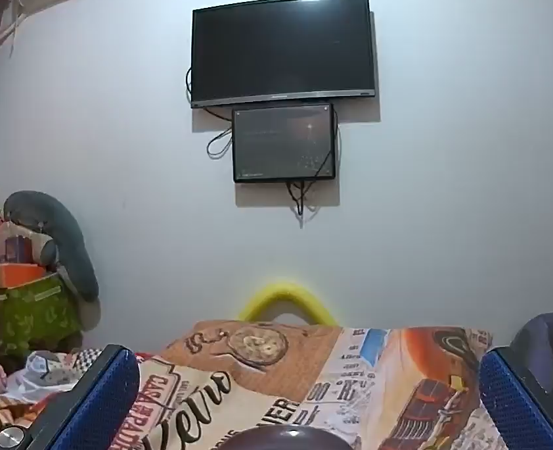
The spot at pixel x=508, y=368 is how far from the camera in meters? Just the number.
0.10
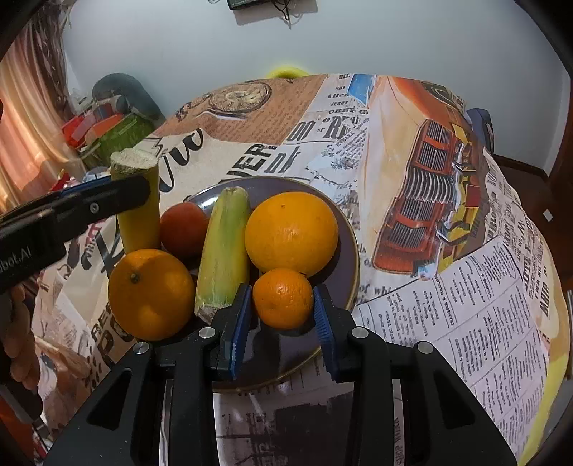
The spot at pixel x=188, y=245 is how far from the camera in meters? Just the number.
0.17
